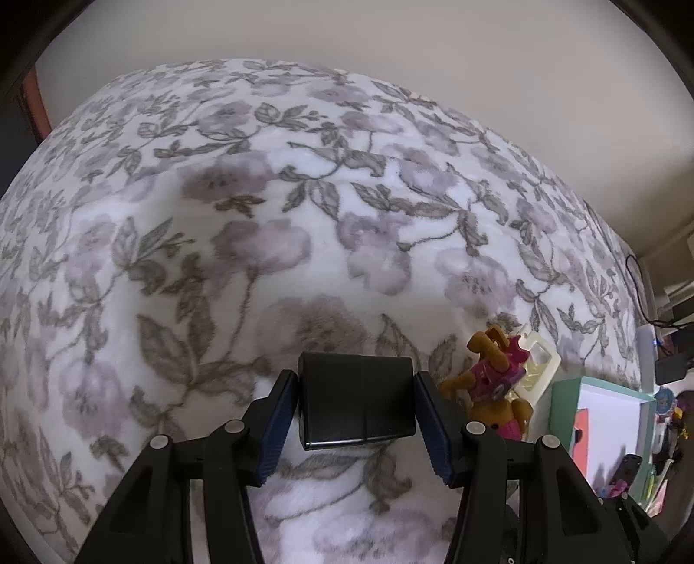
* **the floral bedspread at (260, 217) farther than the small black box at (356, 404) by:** 0.065 m.
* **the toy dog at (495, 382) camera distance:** 0.124 m.
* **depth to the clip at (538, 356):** 0.149 m.
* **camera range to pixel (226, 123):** 0.198 m.
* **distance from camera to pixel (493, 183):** 0.234 m.
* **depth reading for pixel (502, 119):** 0.277 m.
